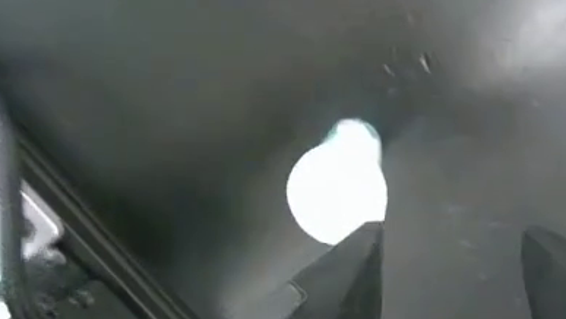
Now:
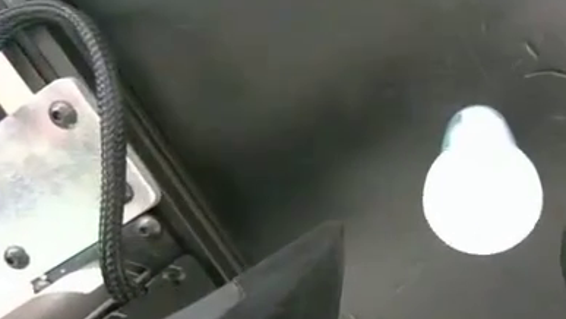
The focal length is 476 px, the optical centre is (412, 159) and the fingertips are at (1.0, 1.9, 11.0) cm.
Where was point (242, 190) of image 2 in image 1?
[146, 217]
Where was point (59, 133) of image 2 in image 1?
out of view
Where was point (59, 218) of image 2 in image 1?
out of view
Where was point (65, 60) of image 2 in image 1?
out of view
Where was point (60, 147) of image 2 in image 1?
out of view
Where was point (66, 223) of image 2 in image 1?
out of view
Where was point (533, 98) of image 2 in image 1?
[398, 109]
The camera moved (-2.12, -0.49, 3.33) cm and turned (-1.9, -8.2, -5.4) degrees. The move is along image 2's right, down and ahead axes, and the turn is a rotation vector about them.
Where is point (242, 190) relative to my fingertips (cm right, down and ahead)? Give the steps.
In image 1: (146, 217)
Lens distortion: small, but the shift is too small to rely on once the turn is undone
Depth ≈ 22.2 cm
Right of the camera = (x - centre x) * depth / focal length = (242 - 412) * 22.2 / 476 = -7.9 cm
Down from the camera = (y - centre y) * depth / focal length = (190 - 159) * 22.2 / 476 = 1.4 cm
Offset = (right, down, depth) - fingertips = (-7.9, 1.4, 22.2) - (1.0, 1.9, 11.0) = (-8.9, -0.5, 11.2) cm
Between the fingers? no
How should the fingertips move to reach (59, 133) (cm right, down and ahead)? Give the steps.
In image 1: out of view, so can't triangulate
Depth ≈ 18.6 cm
Right of the camera ≈ -14.0 cm
Down from the camera ≈ -1.0 cm
Offset = (right, down, depth) - fingertips = (-14.0, -1.0, 18.6) - (1.0, 1.9, 11.0) = (-15.0, -2.9, 7.6) cm
Between the fingers? no
